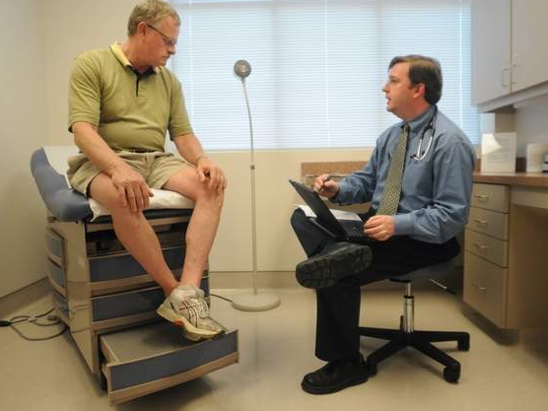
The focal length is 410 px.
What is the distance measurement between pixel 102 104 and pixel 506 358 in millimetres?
1849

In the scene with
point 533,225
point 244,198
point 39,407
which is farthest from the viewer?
point 244,198

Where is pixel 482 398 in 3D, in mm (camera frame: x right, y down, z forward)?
(682, 631, 1355)

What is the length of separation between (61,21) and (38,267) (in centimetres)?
153

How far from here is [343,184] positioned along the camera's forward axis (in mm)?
1770

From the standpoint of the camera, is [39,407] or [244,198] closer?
[39,407]

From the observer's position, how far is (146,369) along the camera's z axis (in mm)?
1217

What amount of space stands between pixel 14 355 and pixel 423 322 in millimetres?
1830

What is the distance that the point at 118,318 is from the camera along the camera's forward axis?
1404mm

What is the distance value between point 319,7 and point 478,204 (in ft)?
5.29

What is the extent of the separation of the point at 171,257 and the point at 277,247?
1240mm

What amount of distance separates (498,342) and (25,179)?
2.54m

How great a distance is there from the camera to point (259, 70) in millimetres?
2699

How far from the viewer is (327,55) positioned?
269 cm

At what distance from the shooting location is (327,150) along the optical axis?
266 centimetres

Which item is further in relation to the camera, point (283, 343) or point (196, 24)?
point (196, 24)

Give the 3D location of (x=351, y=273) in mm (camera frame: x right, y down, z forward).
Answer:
(245, 215, 1312)

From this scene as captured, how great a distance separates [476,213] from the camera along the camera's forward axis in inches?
75.1

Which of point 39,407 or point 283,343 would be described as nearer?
point 39,407

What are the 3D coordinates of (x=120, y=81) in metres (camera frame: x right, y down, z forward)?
(-0.58, -0.47, 1.58)

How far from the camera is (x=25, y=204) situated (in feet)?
7.65

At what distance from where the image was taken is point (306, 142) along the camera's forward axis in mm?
2734

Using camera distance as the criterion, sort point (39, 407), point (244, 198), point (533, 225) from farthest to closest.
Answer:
point (244, 198)
point (533, 225)
point (39, 407)
